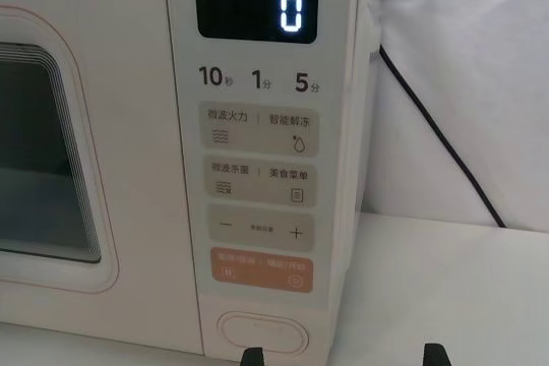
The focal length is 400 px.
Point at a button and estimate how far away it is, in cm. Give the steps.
Location: (262, 333)
Endpoints: (218, 326), (308, 339)
Apparent size = sqrt((308 - 218)^2 + (339 - 326)^2) = 91 px
True size: about 5.6 cm
Depth = focal length * true size / apparent size = 400 * 5.6 / 91 = 24.6 cm
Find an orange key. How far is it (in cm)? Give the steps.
Location: (262, 270)
Endpoints: (211, 263), (312, 276)
Apparent size = sqrt((312 - 211)^2 + (276 - 263)^2) = 102 px
True size: about 5.7 cm
Depth = focal length * true size / apparent size = 400 * 5.7 / 102 = 22.4 cm
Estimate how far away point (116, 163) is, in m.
0.206
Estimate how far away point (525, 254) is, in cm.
42.6
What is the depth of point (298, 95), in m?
0.176
